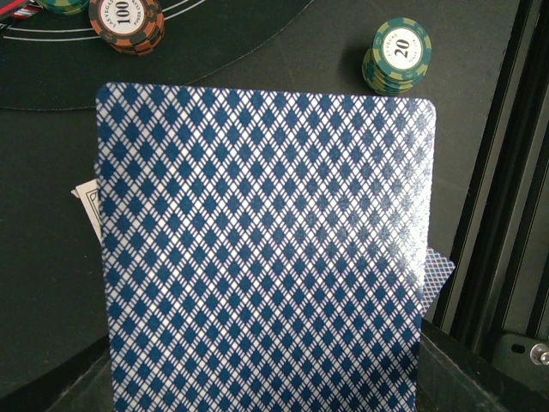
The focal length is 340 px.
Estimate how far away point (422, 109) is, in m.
0.066
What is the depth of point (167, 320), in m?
0.064
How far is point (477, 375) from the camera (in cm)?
6.0
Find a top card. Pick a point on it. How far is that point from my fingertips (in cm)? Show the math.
Where the fingertips would meet: pixel (277, 325), depth ≈ 9.6 cm
Top card: pixel (262, 249), depth ≈ 6.5 cm
Forward = object depth - fingertip depth = 6.5 - 9.6 = -3.1 cm
Right of the fingertips ≈ -0.3 cm
Down from the fingertips ≈ -2.5 cm
Straight-line distance = √(forward² + right² + down²) = √((-3.1)² + (-0.3)² + (-2.5)²) = 4.0 cm
